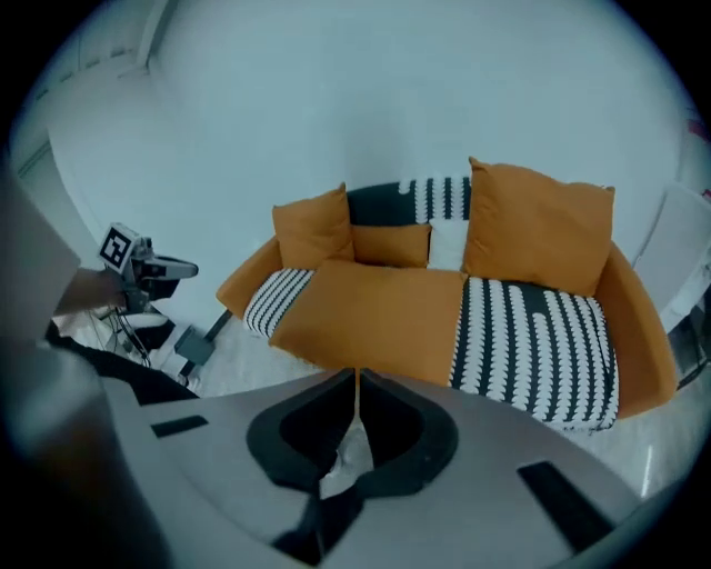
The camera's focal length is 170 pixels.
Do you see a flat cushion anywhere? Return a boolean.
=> true
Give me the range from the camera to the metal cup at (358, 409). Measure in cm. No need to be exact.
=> I can't tell, because I don't see any metal cup.
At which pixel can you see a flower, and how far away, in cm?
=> I can't spot any flower.
